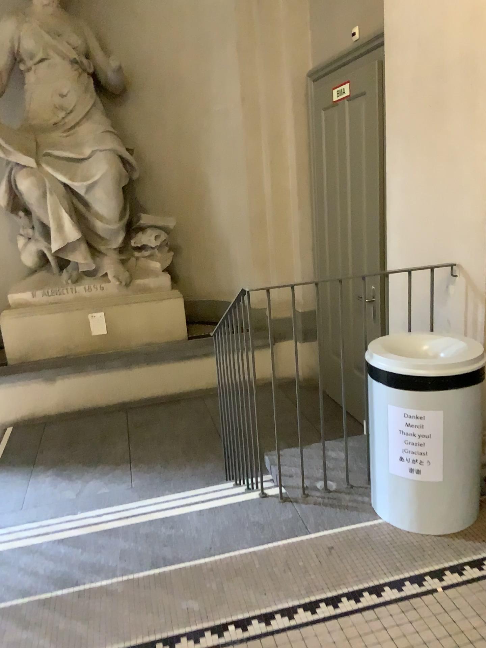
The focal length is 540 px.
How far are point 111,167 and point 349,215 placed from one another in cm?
211

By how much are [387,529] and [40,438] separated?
3204mm

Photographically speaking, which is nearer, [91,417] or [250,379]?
[250,379]

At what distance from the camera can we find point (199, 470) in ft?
12.2

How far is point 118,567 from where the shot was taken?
6.93 feet

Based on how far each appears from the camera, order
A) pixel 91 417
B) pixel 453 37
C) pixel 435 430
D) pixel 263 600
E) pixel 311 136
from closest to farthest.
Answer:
pixel 263 600 < pixel 435 430 < pixel 453 37 < pixel 311 136 < pixel 91 417

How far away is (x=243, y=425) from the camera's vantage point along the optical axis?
2.54 m

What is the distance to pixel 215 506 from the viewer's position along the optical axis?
2471 mm

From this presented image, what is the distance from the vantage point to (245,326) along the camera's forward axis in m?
2.42

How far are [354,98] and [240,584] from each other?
3.08 meters

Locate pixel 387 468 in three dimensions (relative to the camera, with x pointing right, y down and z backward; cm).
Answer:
(58, 59, -218)

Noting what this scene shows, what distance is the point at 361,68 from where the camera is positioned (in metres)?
3.48

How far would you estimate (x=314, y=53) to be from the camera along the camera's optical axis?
4.34 m

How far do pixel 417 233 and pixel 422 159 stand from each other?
0.35 metres

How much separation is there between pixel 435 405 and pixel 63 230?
369 centimetres

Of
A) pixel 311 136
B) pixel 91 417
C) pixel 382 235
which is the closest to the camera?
pixel 382 235

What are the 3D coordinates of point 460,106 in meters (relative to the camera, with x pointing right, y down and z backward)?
(0.89, -0.88, -2.21)

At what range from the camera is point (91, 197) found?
180 inches

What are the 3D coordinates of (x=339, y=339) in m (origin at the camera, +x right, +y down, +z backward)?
(0.78, 0.14, -4.39)

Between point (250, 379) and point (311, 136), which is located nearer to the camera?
point (250, 379)

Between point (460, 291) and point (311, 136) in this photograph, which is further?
point (311, 136)

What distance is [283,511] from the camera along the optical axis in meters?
2.39

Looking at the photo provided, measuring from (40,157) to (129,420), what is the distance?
2320 mm
